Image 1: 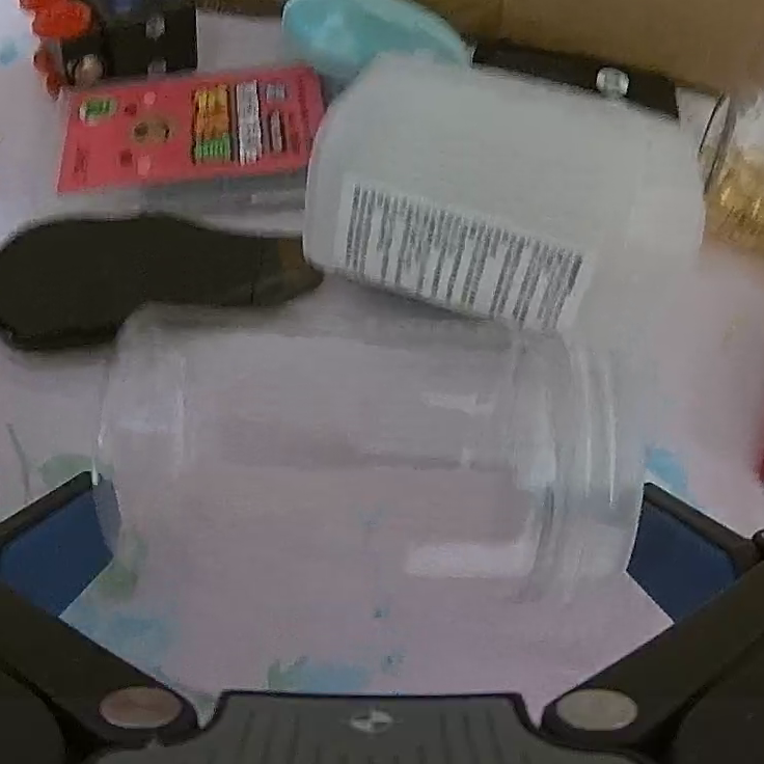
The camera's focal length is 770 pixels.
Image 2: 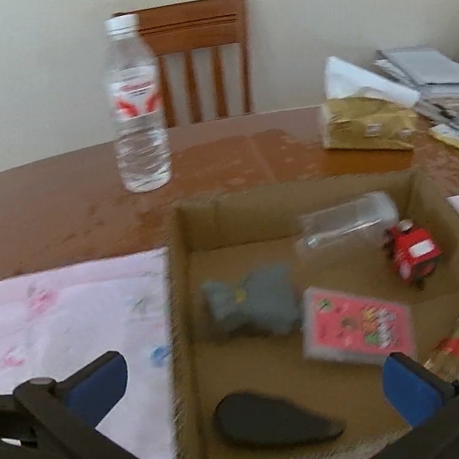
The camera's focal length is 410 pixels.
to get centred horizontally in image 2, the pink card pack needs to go left.
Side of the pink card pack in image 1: left.
